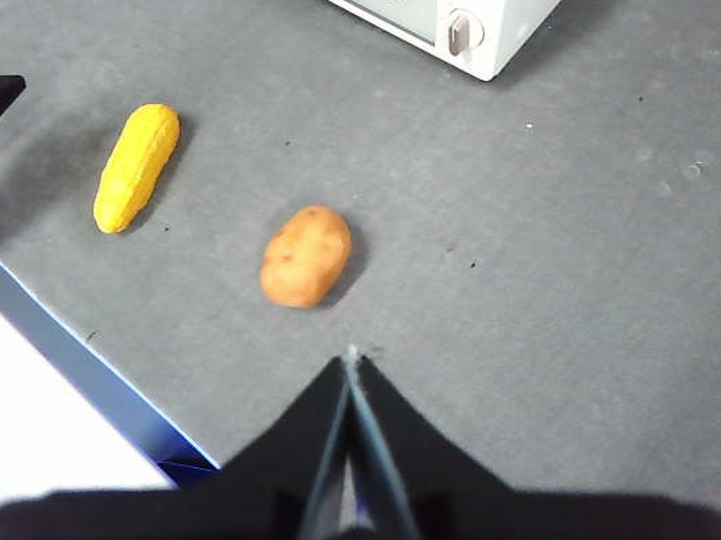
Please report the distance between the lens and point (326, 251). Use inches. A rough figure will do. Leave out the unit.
19

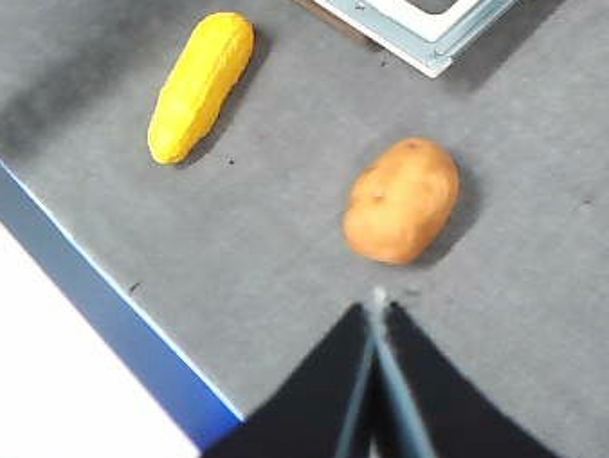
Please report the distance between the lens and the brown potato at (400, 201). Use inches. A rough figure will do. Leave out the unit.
20

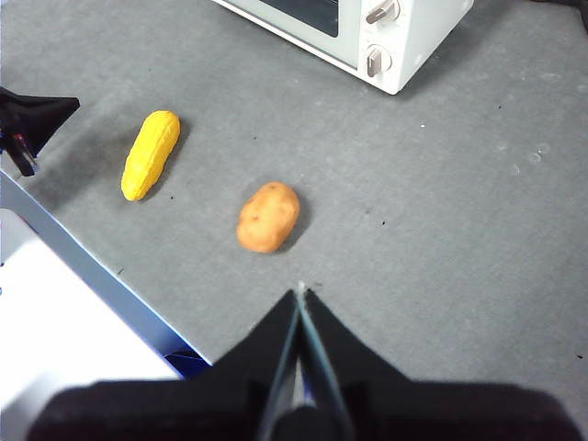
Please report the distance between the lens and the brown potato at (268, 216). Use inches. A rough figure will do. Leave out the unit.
18

